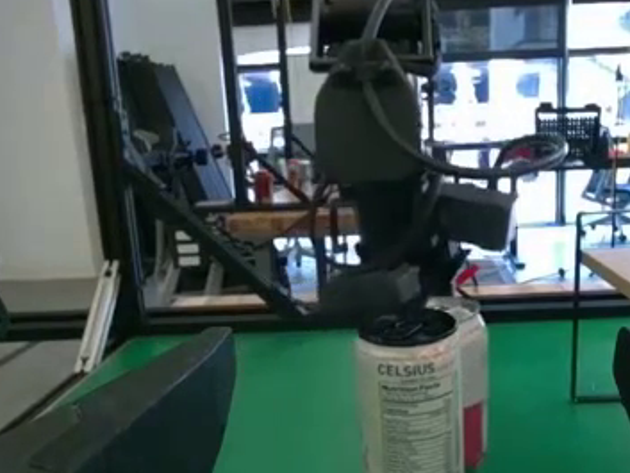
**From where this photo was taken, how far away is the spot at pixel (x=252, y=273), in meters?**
0.872 m.

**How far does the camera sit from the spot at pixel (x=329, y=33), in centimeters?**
I'd estimate 34.8 cm.

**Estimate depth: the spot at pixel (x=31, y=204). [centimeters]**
That's 398.4 cm.

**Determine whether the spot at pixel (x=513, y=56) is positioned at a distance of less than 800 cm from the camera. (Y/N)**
Y

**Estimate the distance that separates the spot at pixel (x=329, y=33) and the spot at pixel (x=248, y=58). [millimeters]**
Around 3982 mm, point to point.

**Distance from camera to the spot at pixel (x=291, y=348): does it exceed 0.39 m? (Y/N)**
Y

